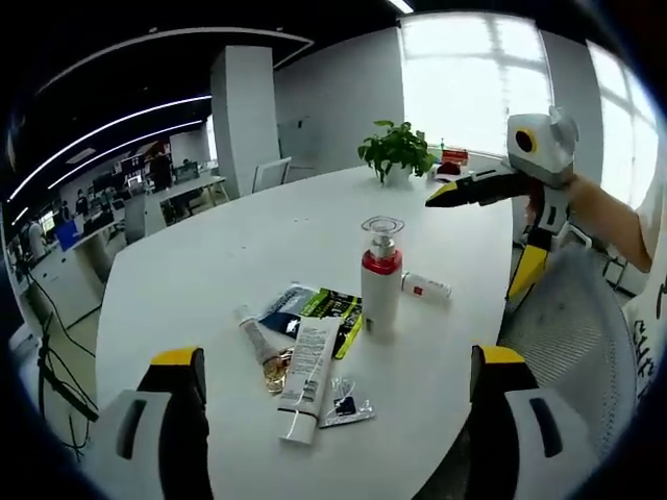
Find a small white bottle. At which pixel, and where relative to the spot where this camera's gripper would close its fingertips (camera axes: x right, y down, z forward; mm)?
(426, 288), offset (146, 13, 212)

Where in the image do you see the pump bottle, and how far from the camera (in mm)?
(381, 283), 232 mm

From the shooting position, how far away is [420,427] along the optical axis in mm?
167

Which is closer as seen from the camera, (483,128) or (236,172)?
(483,128)

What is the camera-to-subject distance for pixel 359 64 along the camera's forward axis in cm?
210.7

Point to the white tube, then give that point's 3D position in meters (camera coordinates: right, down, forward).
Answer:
[309, 379], at (-0.033, 0.143, 0.211)

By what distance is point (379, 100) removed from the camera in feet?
7.29

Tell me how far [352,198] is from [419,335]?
69.5 cm

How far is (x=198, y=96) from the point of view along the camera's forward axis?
3109mm

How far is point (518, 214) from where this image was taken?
60.69 inches

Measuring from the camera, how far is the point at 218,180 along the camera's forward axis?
2089mm

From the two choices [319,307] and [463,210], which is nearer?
[319,307]

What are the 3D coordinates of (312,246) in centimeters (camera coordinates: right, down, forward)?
(-6.6, -0.7, 54.3)

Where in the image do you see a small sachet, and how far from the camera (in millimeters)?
(347, 402), 205 millimeters

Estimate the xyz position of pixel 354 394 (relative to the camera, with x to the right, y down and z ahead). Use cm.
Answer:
(1.9, 16.7, 21.4)

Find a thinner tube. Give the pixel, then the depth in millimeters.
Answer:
(257,348), 247 millimeters

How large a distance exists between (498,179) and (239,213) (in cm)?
88.2

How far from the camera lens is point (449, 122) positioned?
1.89 m

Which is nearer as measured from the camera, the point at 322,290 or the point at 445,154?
the point at 322,290

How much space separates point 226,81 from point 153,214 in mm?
1802

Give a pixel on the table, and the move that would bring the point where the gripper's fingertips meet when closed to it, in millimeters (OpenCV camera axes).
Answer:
(208, 260), offset (-339, -20, 384)

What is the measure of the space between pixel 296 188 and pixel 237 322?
928mm

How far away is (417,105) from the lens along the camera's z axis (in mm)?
2018
